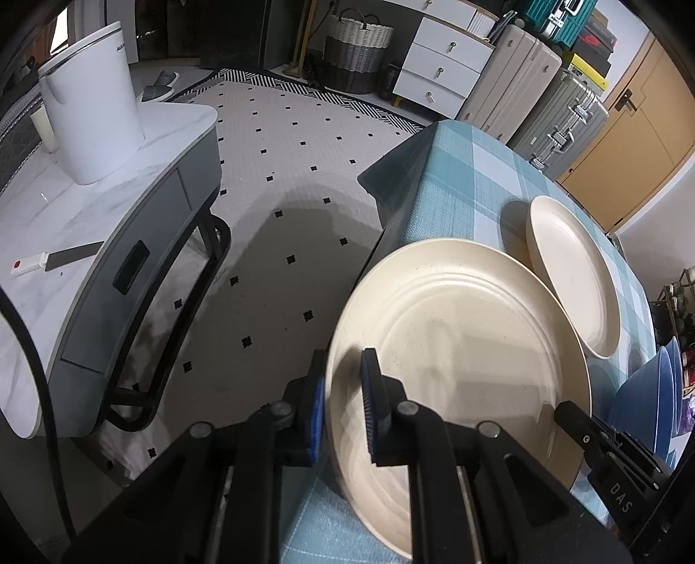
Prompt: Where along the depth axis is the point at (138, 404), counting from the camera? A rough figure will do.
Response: 352 millimeters

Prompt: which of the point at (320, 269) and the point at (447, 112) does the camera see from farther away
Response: the point at (447, 112)

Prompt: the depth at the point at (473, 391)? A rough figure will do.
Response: 140 millimeters

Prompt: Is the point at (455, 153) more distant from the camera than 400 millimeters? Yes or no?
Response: no

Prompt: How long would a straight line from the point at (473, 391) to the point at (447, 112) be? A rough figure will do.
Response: 1381 millimeters

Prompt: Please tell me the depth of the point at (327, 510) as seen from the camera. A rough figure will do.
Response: 100 millimeters

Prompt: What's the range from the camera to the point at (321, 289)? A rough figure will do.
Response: 634 millimeters

